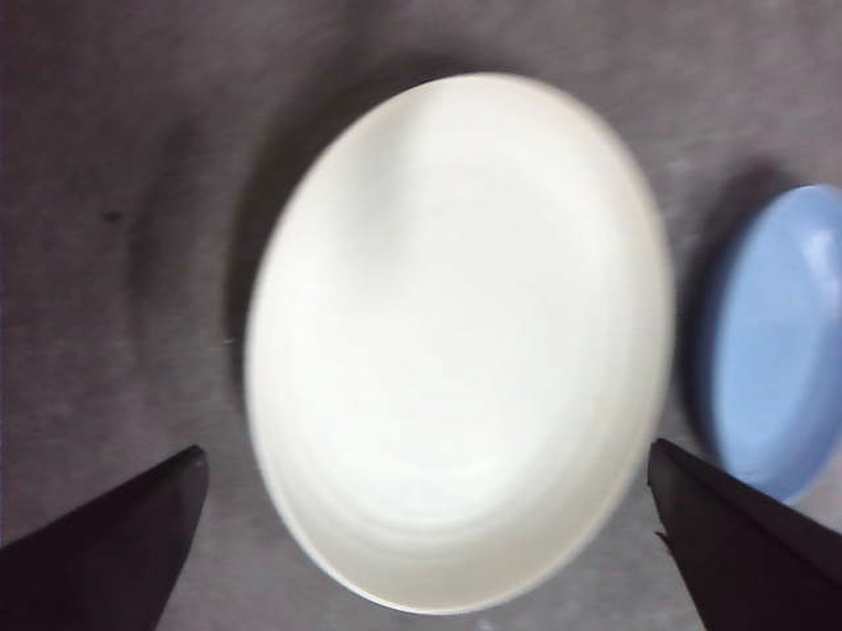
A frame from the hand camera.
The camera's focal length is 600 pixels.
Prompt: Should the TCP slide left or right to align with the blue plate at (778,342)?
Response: Right.

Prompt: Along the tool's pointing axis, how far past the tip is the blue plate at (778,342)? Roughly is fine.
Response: The blue plate at (778,342) is 0.25 m ahead.

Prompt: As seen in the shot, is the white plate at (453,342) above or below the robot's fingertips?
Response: In the shot, the white plate at (453,342) is above the robot's fingertips.

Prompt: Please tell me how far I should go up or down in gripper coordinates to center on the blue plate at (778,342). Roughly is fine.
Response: Move 0.08 m down.

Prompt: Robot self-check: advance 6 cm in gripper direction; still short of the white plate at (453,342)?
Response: yes

